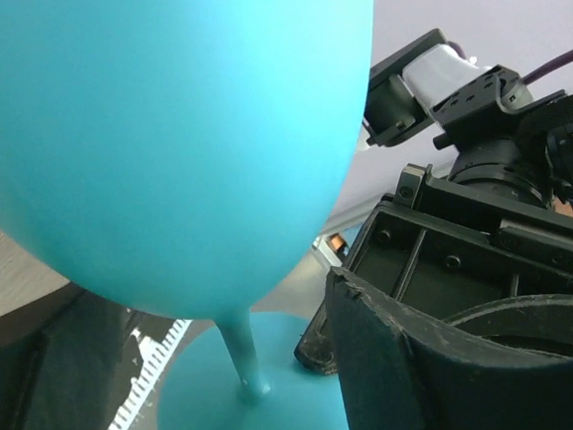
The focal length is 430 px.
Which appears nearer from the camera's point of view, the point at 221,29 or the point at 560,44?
the point at 221,29

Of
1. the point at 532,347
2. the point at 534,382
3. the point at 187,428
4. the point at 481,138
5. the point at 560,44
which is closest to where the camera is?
the point at 534,382

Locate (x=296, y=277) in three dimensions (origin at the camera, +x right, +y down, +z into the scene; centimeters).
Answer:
(1.8, 13.1, 90.7)

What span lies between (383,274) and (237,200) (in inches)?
4.63

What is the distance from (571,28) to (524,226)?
0.684 m

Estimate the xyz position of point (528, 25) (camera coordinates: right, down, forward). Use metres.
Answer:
(0.376, -0.297, 0.715)

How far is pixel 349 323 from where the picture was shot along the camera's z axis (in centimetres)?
11.3

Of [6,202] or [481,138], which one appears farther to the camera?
[481,138]

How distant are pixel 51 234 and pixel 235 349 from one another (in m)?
0.070

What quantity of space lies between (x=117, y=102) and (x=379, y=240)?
15.2 centimetres

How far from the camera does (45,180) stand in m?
0.066

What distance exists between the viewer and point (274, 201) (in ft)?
0.294

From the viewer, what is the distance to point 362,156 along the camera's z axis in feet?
2.963

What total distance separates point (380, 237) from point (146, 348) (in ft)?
1.566

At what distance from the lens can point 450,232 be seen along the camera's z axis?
7.41 inches

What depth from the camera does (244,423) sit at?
0.142 metres

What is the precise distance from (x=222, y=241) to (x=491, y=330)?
127mm

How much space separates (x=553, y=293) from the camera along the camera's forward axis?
0.586ft

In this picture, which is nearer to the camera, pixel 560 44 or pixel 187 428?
pixel 187 428

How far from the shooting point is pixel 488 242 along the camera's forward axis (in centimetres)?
18.7

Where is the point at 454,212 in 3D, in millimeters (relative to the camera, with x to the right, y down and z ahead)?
(74, -1, 203)

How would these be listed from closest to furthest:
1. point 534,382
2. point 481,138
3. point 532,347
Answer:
point 534,382, point 532,347, point 481,138

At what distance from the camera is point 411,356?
3.06 inches
